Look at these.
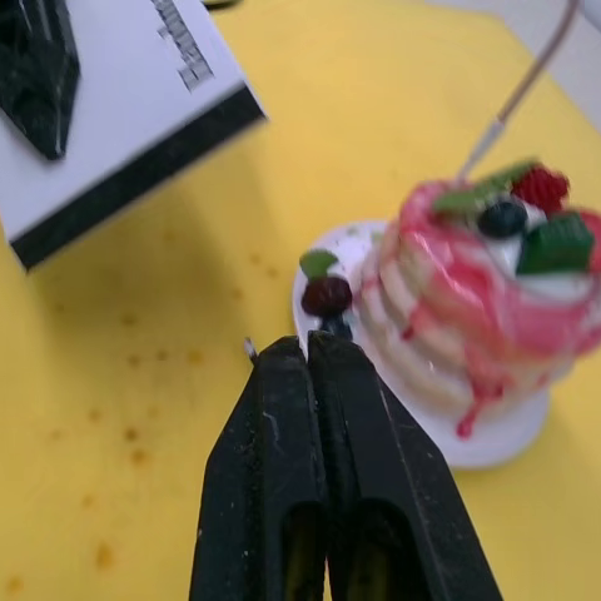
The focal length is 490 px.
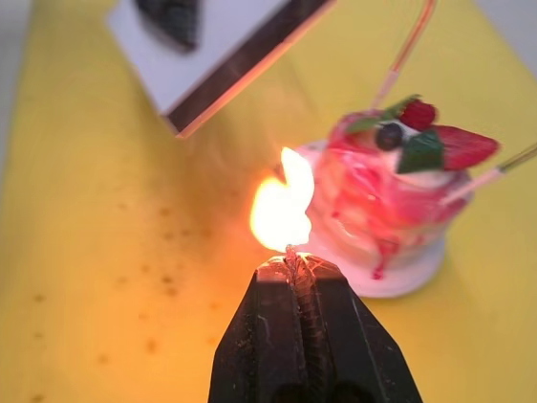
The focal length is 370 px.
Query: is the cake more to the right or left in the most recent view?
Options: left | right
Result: right
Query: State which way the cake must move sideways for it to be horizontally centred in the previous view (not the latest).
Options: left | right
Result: left
